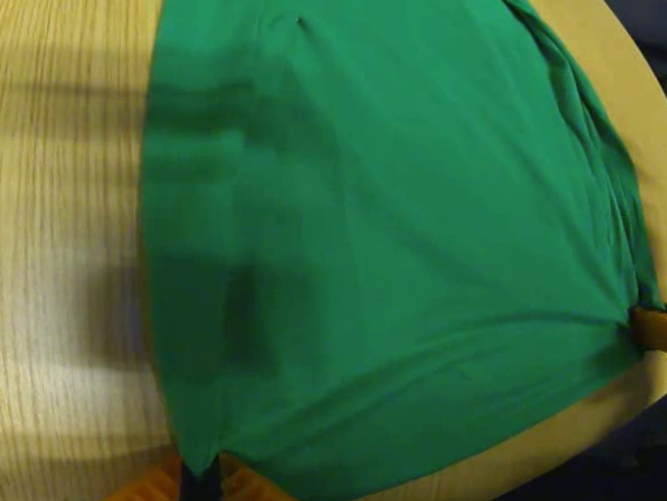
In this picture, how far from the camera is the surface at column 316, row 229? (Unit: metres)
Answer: 0.168 m
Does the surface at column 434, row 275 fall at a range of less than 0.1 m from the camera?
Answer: nope
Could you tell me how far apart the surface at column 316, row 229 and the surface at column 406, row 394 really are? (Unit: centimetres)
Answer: 9.3 cm
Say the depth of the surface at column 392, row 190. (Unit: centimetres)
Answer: 18.8 cm
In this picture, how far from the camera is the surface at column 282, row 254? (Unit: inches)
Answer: 6.3 in
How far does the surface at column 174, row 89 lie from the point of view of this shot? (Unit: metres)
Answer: 0.151 m
